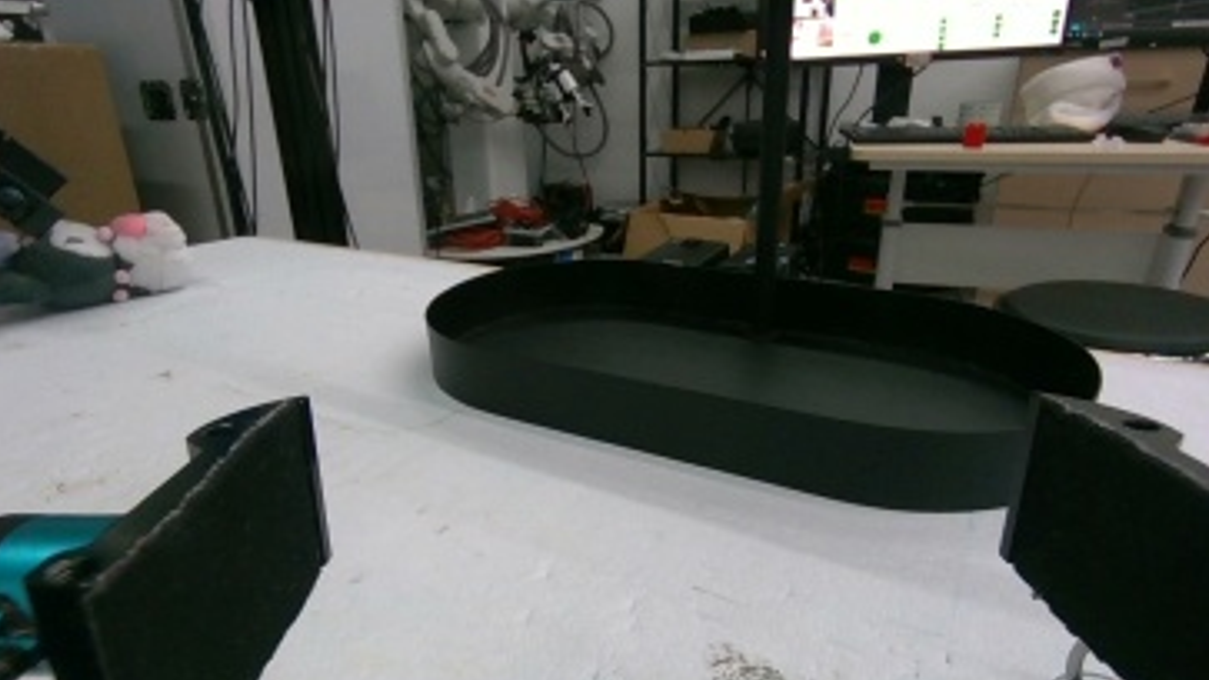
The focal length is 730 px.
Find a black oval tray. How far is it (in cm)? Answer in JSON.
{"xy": [907, 365], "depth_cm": 34.8}
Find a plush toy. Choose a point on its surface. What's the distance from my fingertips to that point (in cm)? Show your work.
Where the fingertips would meet: at (644, 437), depth ≈ 11.2 cm
Plush toy: at (88, 268), depth ≈ 47.5 cm
Forward = object depth - fingertip depth = 47.5 - 11.2 = 36.3 cm
Right of the fingertips ≈ -33.8 cm
Down from the fingertips ≈ -9.0 cm
Total distance = √(forward² + right² + down²) = √(36.3² + (-33.8)² + (-9.0)²) = 50.4 cm
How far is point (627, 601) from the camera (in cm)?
20.1
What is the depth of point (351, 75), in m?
2.29
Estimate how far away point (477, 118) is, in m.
2.90
